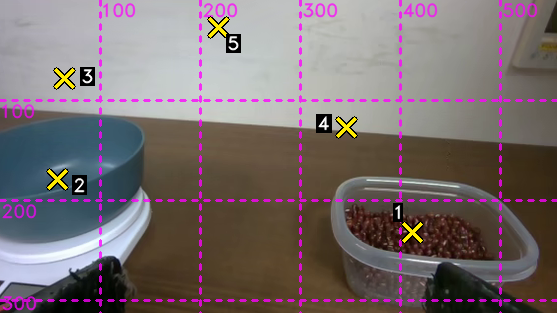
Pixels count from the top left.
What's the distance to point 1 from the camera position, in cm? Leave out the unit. 30.8
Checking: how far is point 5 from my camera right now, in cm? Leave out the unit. 56.6
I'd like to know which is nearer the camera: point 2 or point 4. point 2
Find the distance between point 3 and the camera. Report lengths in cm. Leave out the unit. 64.1
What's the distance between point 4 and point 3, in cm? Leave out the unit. 57.0
